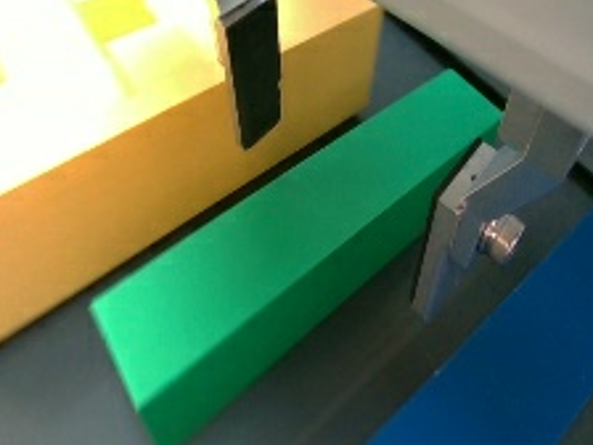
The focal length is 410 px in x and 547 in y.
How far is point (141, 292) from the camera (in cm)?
14.5
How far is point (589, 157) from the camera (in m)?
0.238
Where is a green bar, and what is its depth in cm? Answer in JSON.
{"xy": [183, 335], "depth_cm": 13.9}
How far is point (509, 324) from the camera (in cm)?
15.1
